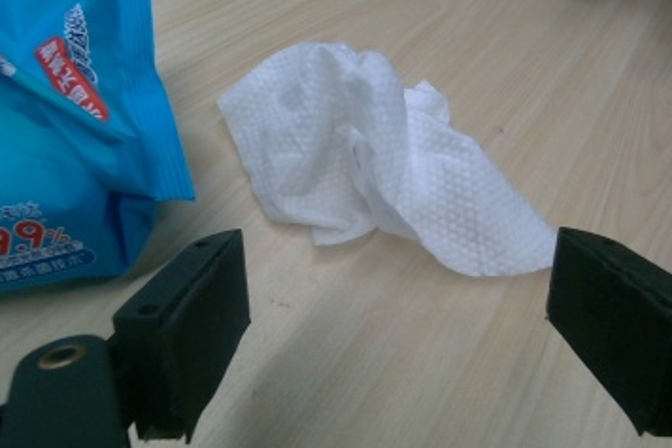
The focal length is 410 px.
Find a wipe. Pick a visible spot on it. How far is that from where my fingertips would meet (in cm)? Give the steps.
Where the fingertips would meet: at (393, 254), depth ≈ 11.4 cm
Wipe: at (359, 161), depth ≈ 15.8 cm
Ahead = object depth − fingertip depth = 15.8 − 11.4 = 4.4 cm
Right of the fingertips ≈ -0.9 cm
Down from the fingertips ≈ -3.3 cm
Distance = √(ahead² + right² + down²) = √(4.4² + (-0.9)² + (-3.3)²) = 5.6 cm
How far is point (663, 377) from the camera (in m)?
0.07
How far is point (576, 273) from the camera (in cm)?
8.6
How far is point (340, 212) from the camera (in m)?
0.17
